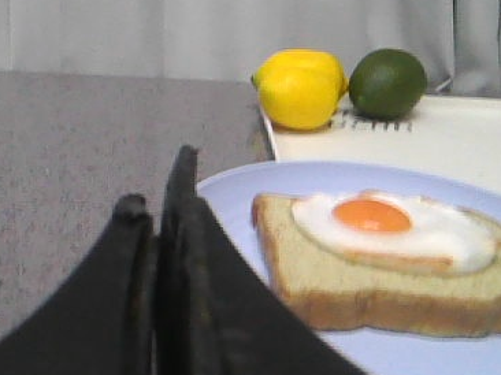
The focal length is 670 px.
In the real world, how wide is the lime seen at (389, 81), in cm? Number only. 7.0
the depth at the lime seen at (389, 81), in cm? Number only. 63.0
